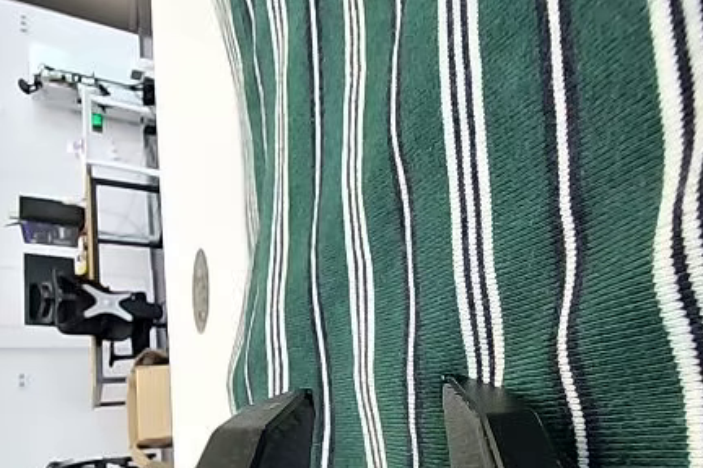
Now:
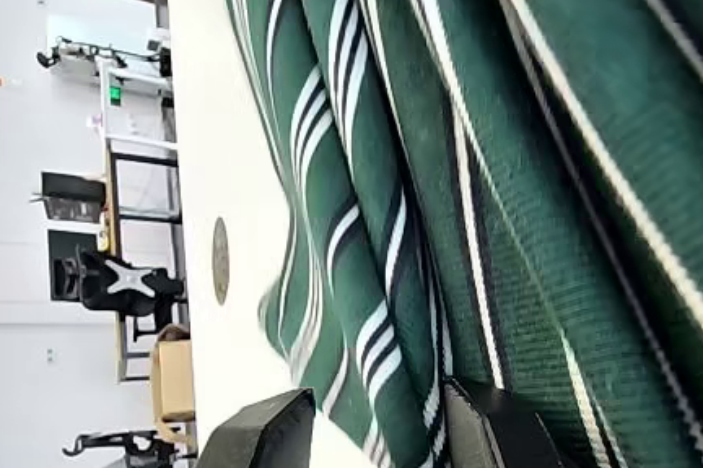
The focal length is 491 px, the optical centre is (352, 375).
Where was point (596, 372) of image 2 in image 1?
moved
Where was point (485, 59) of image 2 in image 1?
moved
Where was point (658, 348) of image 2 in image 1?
moved
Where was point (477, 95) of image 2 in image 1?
moved
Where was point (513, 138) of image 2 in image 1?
moved
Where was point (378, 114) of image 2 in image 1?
moved
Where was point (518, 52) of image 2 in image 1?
moved
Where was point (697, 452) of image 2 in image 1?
moved
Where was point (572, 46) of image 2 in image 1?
moved
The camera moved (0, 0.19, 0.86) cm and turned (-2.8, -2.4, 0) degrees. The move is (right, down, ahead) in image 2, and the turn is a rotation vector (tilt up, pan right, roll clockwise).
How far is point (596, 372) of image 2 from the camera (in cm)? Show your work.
Match in image 1: it moved, so can't triangulate
Depth by eye ≈ 6.9 cm
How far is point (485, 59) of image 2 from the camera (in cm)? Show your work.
Match in image 1: it moved, so can't triangulate
Depth by eye ≈ 7.5 cm
